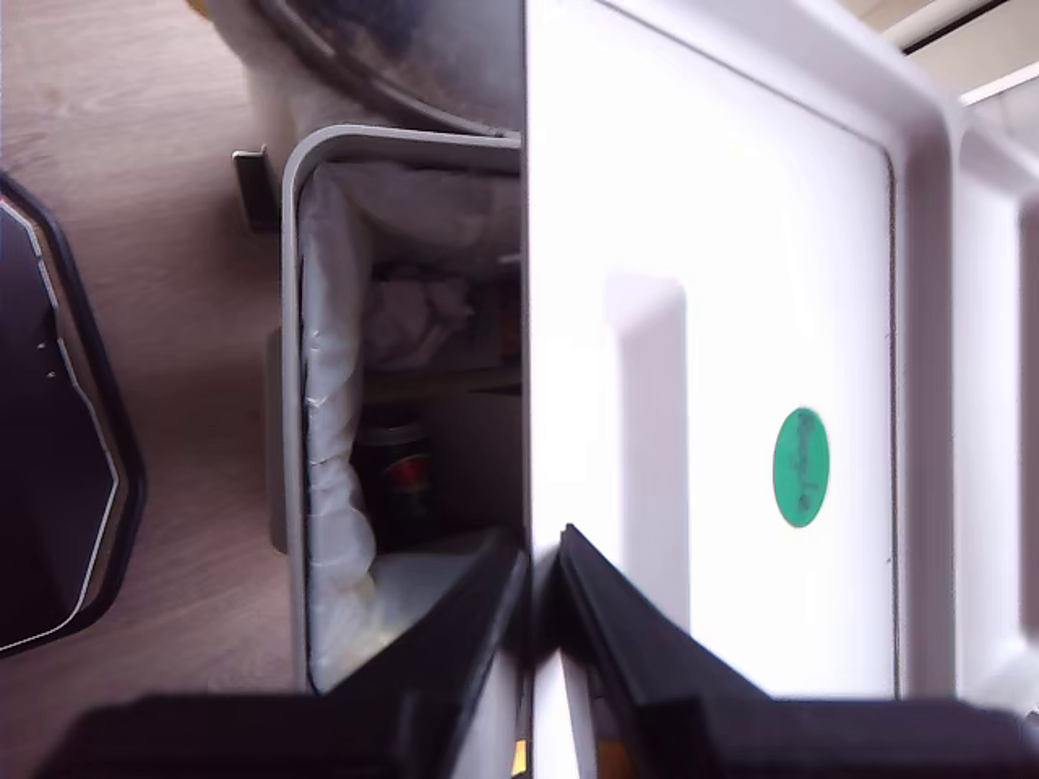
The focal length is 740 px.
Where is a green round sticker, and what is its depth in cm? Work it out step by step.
Pixel: (799, 466)
Edges: (801, 408), (801, 526)
Apparent size = 526 - 408 = 118 px
True size: about 3.3 cm
Distance from the camera = focal length * true size / apparent size = 740 * 3.3 / 118 = 20.7 cm
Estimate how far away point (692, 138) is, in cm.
16.9
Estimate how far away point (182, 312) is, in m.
0.89
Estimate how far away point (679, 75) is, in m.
0.17
